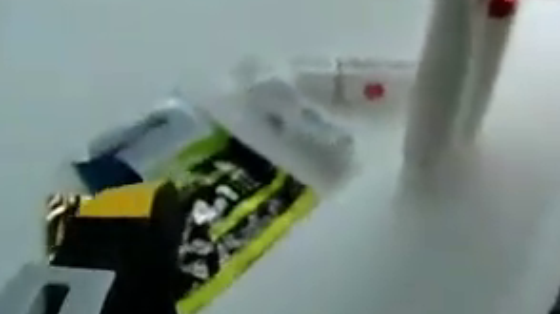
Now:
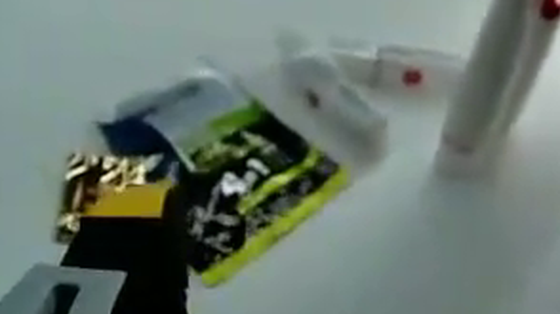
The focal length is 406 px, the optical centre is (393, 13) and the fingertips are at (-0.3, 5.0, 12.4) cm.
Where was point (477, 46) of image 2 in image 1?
[424, 52]
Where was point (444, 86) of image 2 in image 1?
[403, 97]
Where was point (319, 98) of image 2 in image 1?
[281, 121]
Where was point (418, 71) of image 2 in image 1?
[379, 83]
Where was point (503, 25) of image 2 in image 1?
[449, 28]
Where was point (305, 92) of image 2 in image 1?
[268, 115]
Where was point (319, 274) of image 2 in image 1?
[293, 295]
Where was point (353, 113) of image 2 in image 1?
[316, 132]
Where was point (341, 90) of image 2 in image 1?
[303, 110]
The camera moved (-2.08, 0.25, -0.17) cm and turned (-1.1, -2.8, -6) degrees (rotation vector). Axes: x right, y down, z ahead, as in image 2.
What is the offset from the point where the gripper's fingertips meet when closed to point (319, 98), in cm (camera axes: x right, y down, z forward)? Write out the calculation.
Same point in image 1: (281, 121)
Lens distortion: too large to triangulate
Estimated depth ≈ 29.2 cm
Right of the camera ≈ -5.5 cm
Down from the camera ≈ 6.3 cm
From the fingertips = (right, down, depth) − fingertips = (-5.5, 6.3, 29.2) − (-0.3, 5.0, 12.4) = (-5.2, 1.3, 16.8) cm
Between the fingers? no
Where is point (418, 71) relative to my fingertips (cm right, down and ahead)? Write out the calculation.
Same point in image 1: (379, 83)
Lens distortion: small
Without the rotation = (379, 83) rotated by (1.1, 2.8, 6) degrees = (392, 74)
Shift in x = 392 − 418 = -26 px
Pixels from centre = 392 − 393 = -1 px
Depth = (focal length × move right − pixels from centre × move ahead) ÷ shift = (406 × (-2.08) − (-1) × (-0.17)) ÷ (-26) = (-844.48 − 0.17) ÷ (-26) = -844.65 ÷ (-26) = 32.5 cm
Right of the camera = (x − centre x) × depth ÷ focal length = (418 − 393) × 32.5 ÷ 406 = 2.0 cm
Down from the camera = (y − centre y) × depth ÷ focal length = (71 − 13) × 32.5 ÷ 406 = 4.6 cm
From the fingertips = (right, down, depth) − fingertips = (2.0, 4.6, 32.5) − (-0.3, 5.0, 12.4) = (2.3, -0.4, 20.1) cm
Between the fingers? no
